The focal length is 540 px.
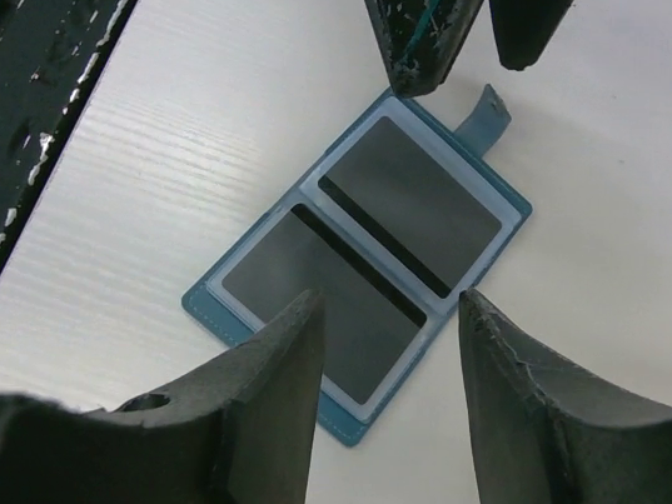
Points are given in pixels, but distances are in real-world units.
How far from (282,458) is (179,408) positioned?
0.078ft

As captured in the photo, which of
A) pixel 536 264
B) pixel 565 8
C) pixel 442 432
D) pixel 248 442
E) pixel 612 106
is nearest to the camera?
pixel 248 442

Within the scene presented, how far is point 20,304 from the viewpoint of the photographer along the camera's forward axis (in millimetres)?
242

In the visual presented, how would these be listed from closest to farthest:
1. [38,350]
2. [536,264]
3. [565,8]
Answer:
[565,8]
[38,350]
[536,264]

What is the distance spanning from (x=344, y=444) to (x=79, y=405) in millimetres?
114

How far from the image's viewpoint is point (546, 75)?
311mm

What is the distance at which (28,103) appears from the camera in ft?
0.842

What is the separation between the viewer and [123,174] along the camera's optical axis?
10.19 inches

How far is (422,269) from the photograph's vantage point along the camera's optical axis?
0.266 metres

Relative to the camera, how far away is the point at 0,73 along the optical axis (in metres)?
0.257

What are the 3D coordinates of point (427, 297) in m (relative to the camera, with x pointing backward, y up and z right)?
(-0.265, -0.022, 0.045)

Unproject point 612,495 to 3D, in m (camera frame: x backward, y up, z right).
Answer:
(-0.047, -0.022, 0.025)

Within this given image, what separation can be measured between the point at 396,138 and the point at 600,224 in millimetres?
132

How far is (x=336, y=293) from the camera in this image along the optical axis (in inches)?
10.11

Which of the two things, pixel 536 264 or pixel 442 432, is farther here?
pixel 536 264

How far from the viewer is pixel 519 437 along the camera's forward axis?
6.8cm

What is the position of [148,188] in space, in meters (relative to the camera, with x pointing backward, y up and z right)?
(-0.260, 0.030, -0.086)

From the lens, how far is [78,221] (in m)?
0.252

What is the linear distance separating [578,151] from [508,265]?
0.087 metres

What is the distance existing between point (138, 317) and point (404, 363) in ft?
0.399

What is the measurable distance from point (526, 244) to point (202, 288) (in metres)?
0.169

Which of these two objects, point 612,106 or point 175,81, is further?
point 612,106

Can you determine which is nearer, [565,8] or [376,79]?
[565,8]
